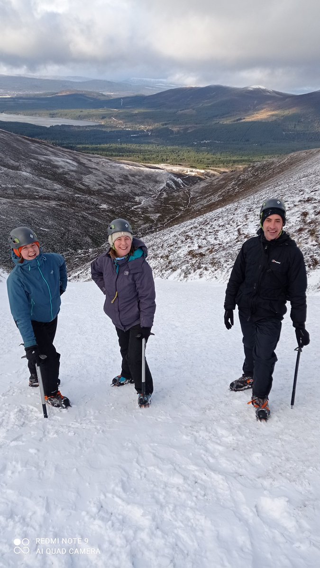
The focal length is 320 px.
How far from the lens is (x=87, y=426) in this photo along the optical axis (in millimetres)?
5957

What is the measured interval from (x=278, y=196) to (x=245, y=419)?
32736mm

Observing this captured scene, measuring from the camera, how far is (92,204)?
2975 inches

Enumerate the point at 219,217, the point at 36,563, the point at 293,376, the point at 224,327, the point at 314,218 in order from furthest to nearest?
the point at 219,217, the point at 314,218, the point at 224,327, the point at 293,376, the point at 36,563

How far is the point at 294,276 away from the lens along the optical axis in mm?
5555

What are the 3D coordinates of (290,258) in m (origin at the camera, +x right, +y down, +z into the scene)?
(2.28, -0.44, 5.52)

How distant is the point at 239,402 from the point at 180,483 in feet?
8.36

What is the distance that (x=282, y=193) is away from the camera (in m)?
34.1

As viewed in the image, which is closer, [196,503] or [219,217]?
[196,503]

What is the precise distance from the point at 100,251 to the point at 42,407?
4427cm

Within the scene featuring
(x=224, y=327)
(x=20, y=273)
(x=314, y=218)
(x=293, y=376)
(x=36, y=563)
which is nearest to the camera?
(x=36, y=563)

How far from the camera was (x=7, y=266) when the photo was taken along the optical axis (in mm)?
37750

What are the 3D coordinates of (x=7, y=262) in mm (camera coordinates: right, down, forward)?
(-18853, -2664, 39156)

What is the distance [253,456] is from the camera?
17.0 ft

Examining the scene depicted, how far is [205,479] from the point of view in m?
4.72

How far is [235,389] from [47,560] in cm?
476

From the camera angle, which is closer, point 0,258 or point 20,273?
point 20,273

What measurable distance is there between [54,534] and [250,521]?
245cm

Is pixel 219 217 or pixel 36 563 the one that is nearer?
pixel 36 563

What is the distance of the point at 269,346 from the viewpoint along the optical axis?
19.3ft

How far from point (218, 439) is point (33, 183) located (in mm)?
83573

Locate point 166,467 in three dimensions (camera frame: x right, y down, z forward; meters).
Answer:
(0.10, 2.85, 4.93)

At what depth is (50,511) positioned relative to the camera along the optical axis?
409cm
